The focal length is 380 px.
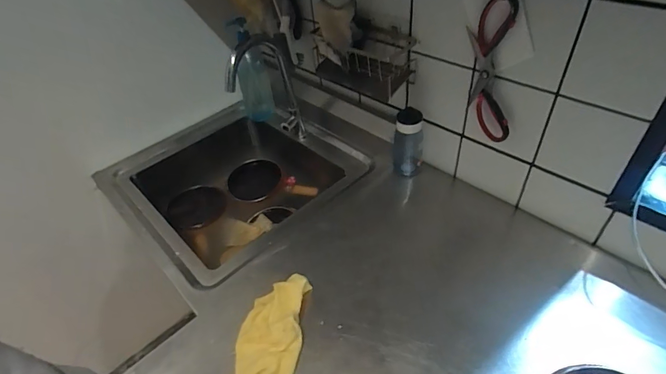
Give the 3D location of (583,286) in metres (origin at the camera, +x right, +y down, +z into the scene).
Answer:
(0.431, 0.172, 0.651)

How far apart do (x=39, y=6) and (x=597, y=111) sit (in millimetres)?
1420

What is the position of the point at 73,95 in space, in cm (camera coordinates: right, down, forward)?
(-85.9, -30.5, 125.2)

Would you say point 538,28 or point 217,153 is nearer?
point 538,28

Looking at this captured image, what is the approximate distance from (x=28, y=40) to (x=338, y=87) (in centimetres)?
98.8

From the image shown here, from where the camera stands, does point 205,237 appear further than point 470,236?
Yes

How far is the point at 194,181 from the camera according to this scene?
1162 mm

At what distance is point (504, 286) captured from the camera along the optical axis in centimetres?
67.4

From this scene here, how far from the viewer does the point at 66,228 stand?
1.09 m

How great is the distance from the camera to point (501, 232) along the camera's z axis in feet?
2.51

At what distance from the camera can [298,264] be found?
752 millimetres

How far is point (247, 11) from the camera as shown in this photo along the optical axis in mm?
1031

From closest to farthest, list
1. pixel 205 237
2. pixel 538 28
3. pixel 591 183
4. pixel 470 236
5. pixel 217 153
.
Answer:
pixel 538 28
pixel 591 183
pixel 470 236
pixel 205 237
pixel 217 153

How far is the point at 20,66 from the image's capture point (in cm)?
120.0

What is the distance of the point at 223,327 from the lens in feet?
2.23

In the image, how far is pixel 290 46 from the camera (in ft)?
3.33

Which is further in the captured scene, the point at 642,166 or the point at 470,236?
the point at 470,236

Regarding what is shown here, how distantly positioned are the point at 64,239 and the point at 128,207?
0.33 meters

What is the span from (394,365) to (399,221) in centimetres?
31.3

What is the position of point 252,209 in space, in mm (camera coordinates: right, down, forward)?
(-230, 63, 1085)

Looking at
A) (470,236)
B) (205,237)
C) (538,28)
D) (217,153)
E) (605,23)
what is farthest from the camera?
(217,153)

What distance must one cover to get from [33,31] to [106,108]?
0.934 ft

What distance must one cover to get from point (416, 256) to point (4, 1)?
4.341 ft
